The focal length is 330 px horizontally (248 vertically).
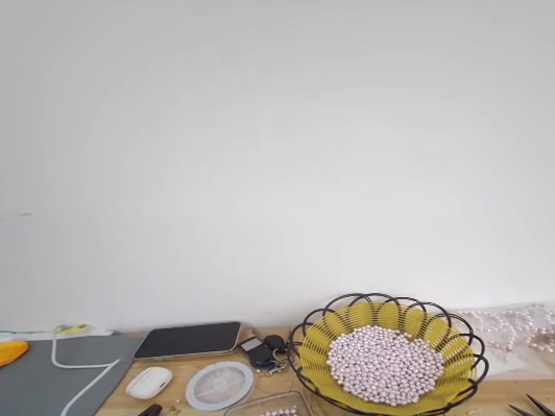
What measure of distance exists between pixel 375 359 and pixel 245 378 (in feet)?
0.54

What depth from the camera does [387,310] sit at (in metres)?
0.41

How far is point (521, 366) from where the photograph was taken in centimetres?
31.1

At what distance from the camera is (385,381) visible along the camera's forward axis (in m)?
0.31

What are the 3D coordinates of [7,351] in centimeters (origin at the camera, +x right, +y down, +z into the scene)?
(-40.7, 29.3, 50.0)

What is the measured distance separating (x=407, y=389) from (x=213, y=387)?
233mm

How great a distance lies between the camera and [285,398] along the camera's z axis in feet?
1.08

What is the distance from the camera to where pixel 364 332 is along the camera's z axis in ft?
1.30

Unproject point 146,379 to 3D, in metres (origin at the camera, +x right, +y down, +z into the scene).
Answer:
(-0.166, 0.287, 0.384)

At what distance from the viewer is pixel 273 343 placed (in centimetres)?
42.4

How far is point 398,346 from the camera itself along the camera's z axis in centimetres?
36.0

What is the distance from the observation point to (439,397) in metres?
0.26

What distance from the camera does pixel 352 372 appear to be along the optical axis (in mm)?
332

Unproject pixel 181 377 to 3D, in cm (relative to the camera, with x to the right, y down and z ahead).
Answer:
(-12.7, 29.6, 39.6)

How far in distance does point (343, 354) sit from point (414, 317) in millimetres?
117
